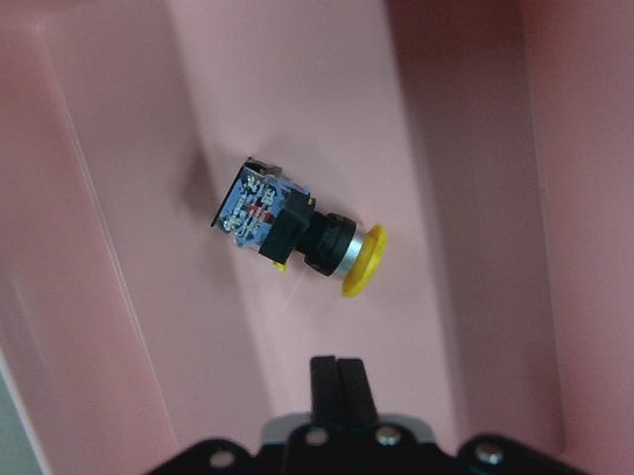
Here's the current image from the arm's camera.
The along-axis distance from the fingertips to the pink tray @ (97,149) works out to 10.9 centimetres.
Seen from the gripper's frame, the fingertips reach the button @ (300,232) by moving 1.1 centimetres to the left, 3.3 centimetres up and 8.8 centimetres forward.
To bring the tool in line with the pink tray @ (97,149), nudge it left.
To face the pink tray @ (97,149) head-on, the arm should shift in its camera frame up.
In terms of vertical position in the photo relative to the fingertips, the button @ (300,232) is further up.
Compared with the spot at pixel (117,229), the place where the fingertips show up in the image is lower.
